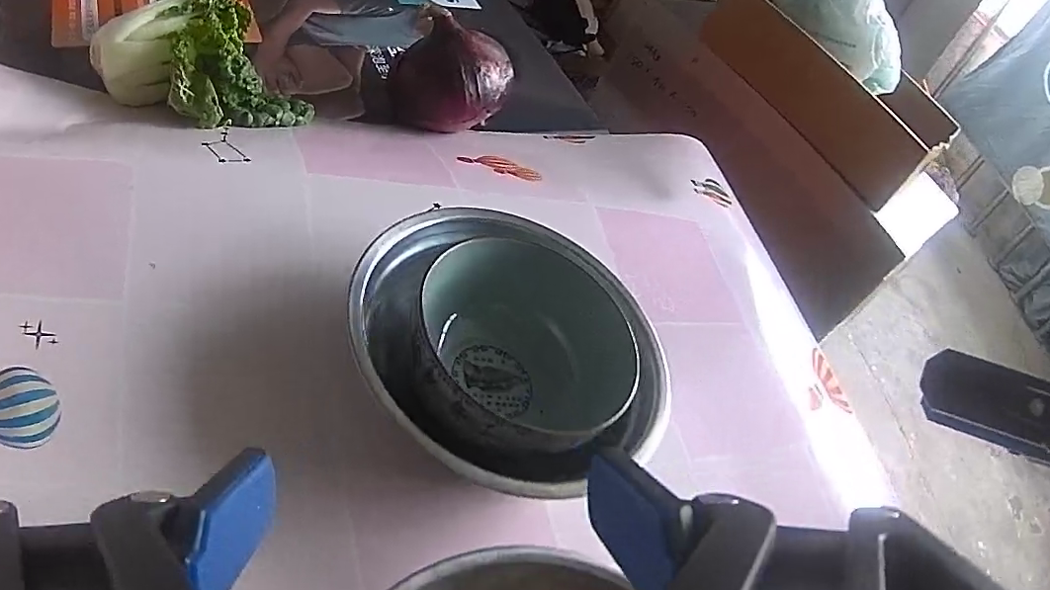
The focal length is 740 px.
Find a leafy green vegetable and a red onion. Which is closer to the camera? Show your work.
Leafy green vegetable: pixel (179, 46), depth ~ 46.1 cm
Red onion: pixel (449, 82), depth ~ 55.0 cm
Compare the depths: 46.1 < 55.0
Closer: leafy green vegetable
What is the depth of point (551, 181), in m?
0.525
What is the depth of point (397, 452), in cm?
34.9
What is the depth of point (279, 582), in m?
0.290
